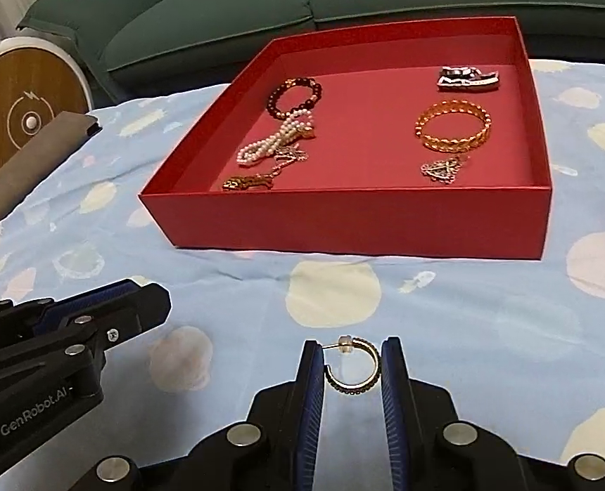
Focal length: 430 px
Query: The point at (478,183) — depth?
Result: Depth: 249 millimeters.
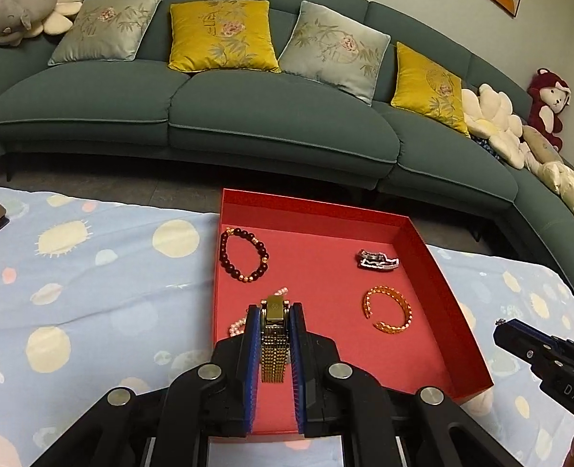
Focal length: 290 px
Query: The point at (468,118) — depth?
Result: Depth: 1178 millimeters.
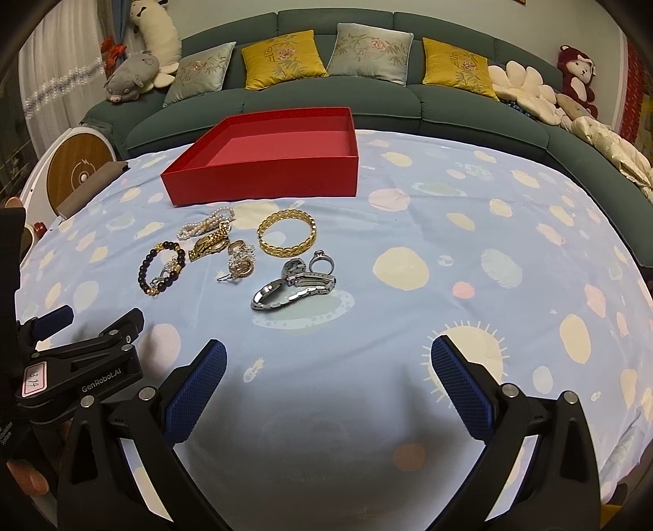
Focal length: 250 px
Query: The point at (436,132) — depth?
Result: Depth: 820 millimeters.
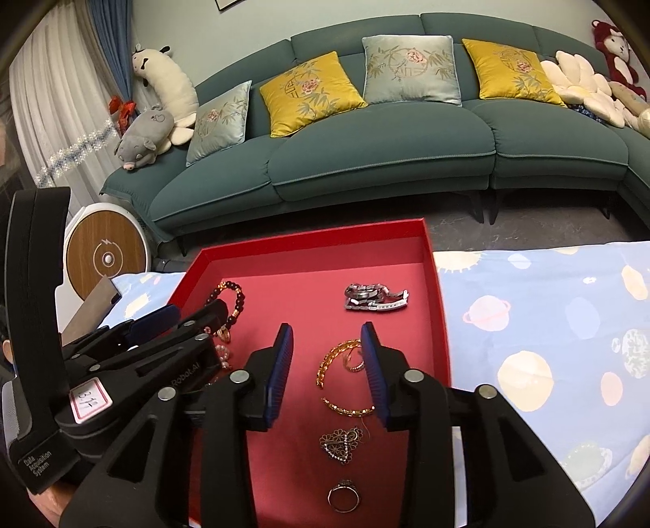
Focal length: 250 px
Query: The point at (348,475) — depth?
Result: Depth: 111 millimeters.
